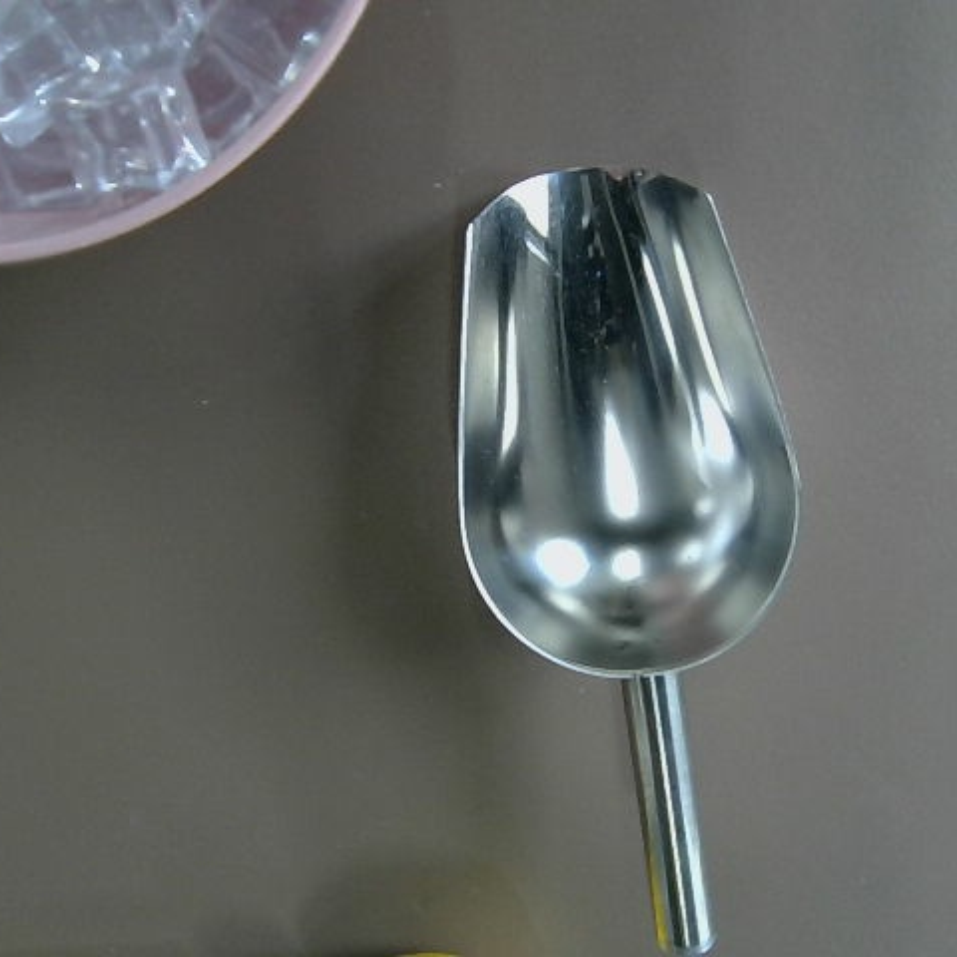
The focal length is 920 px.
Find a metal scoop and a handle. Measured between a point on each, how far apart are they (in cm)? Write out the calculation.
Metal scoop: at (629, 483), depth: about 27.9 cm
Handle: at (652, 696), depth: about 27.2 cm
Difference across the image: about 6.3 cm
Depth difference = 27.9 - 27.2 = 0.7 cm
Distance = sqrt(difference across the image^2 + depth difference^2) = sqrt(6.3^2 + 0.7^2) = 6.3 cm
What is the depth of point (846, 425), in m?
0.301
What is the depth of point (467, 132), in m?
0.271
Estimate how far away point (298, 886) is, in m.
0.343
